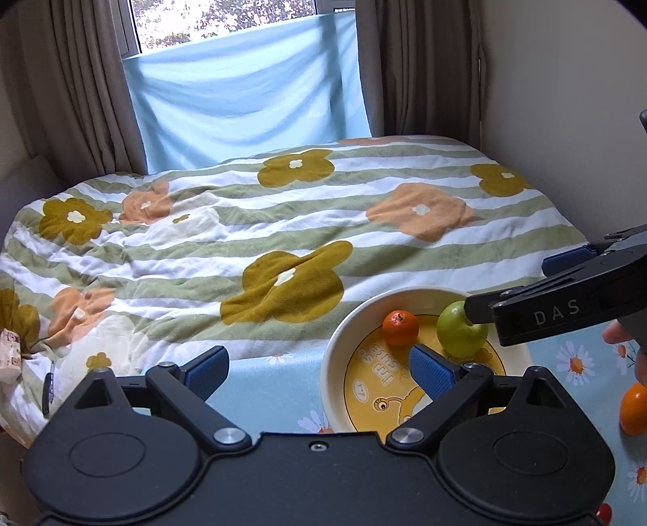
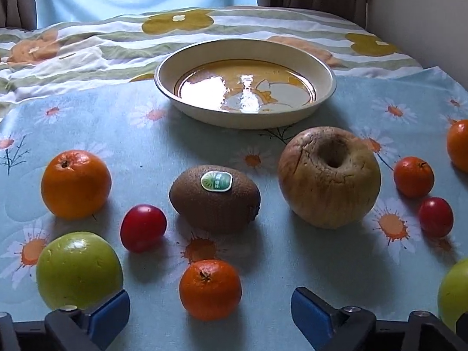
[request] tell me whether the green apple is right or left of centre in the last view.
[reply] left
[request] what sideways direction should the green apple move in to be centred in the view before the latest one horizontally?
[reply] left
